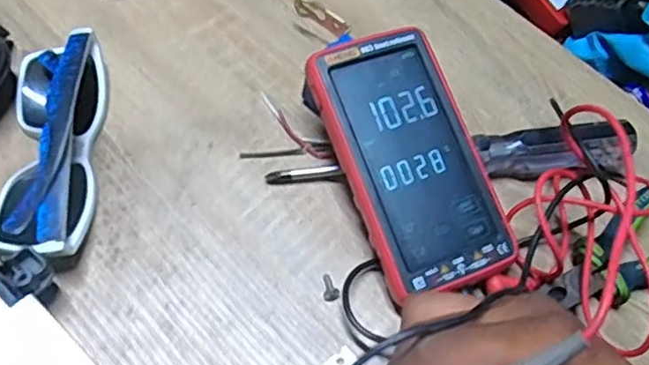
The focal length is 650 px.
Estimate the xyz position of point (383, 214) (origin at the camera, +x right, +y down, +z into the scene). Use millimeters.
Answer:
(32, 17, 342)

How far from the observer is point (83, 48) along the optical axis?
0.39m

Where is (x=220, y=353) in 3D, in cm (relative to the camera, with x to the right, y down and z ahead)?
(-5.2, 8.6, 33.6)

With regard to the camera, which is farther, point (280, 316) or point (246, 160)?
point (246, 160)

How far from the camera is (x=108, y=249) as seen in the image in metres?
0.36

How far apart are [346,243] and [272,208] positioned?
0.157ft

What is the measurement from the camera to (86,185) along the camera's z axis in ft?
1.22

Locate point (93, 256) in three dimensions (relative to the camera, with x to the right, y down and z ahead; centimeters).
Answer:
(-12.2, 3.9, 35.6)

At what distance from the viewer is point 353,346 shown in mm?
339

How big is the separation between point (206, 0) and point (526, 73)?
22.9 centimetres

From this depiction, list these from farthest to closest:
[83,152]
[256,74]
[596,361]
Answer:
[256,74] > [83,152] > [596,361]

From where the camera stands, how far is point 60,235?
33.2 cm

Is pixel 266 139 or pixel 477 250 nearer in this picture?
pixel 477 250

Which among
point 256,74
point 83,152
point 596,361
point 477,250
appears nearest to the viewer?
point 596,361

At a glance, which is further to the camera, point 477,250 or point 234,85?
point 234,85

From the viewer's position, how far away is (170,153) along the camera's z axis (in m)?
0.39

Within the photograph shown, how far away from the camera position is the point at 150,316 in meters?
0.34

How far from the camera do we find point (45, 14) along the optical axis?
0.43 m

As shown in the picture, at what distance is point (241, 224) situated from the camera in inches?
14.65

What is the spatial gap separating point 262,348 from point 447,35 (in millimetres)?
248

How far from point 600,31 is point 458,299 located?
66.2 cm

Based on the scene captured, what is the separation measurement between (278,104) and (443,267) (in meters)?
0.15

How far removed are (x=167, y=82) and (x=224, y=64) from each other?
0.124ft
